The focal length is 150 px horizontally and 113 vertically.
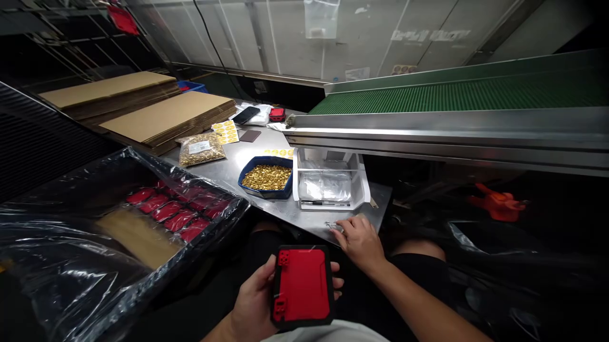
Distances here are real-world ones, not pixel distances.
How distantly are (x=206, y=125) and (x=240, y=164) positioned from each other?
0.376 m

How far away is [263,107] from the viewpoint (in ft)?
2.582

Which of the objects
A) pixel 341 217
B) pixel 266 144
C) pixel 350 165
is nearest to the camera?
pixel 341 217

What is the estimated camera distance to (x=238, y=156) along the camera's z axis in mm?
623

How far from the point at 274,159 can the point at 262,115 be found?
410 millimetres

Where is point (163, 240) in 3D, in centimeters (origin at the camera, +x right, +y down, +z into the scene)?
(-45.8, 30.7, 48.8)

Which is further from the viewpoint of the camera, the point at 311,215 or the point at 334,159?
the point at 334,159

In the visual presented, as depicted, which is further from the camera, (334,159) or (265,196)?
(334,159)

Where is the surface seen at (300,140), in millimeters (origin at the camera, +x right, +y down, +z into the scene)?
(-4, -125, 453)

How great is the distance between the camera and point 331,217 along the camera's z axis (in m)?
0.436

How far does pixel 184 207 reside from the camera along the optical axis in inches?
22.24

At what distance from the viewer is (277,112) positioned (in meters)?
0.764

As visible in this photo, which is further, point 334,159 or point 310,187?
point 334,159

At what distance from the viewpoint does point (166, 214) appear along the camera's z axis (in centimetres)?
53.2

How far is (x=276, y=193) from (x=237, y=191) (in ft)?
0.467

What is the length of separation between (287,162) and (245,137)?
1.089 feet

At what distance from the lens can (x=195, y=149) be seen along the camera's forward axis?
1.964 ft

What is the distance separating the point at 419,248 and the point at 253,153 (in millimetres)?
686

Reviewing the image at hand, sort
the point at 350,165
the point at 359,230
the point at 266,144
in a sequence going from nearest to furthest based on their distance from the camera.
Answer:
1. the point at 359,230
2. the point at 350,165
3. the point at 266,144

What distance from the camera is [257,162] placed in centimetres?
51.2

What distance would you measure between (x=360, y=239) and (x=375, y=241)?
33 mm

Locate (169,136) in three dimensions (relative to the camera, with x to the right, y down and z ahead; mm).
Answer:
(-570, -198, 631)

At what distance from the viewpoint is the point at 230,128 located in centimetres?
71.1
